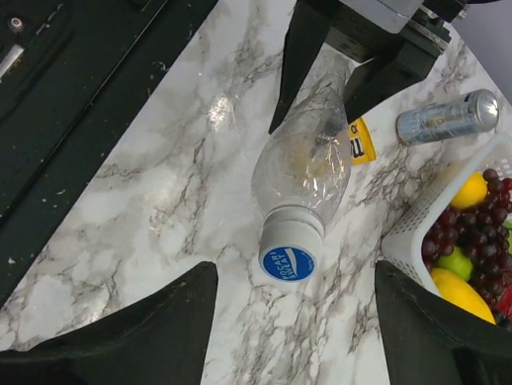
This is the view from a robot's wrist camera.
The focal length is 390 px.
In 'the bottle near <301, 172> is ___ the camera than the yellow candy packet near <363, 152>', which phrase, closer to or farther from, would make the sentence right?
Options: farther from | closer to
closer to
Would the bottle near <301, 172> need a longer hook than the yellow candy packet near <363, 152> to pull it in to the camera?
Options: yes | no
no
